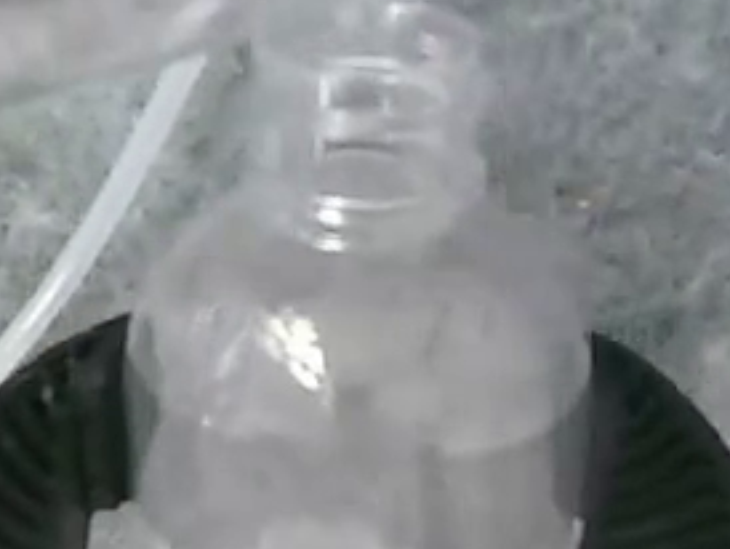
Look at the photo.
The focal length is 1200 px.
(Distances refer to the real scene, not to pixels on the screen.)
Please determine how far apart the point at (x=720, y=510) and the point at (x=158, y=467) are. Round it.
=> Looks like 5cm.
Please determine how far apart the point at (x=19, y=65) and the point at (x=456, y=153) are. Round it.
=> Looks like 4cm.
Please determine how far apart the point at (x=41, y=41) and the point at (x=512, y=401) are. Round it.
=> Looks like 6cm.
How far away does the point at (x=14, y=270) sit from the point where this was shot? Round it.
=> It's 13cm away.
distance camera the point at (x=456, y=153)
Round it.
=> Approximately 12cm.
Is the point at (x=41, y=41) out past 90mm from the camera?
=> yes
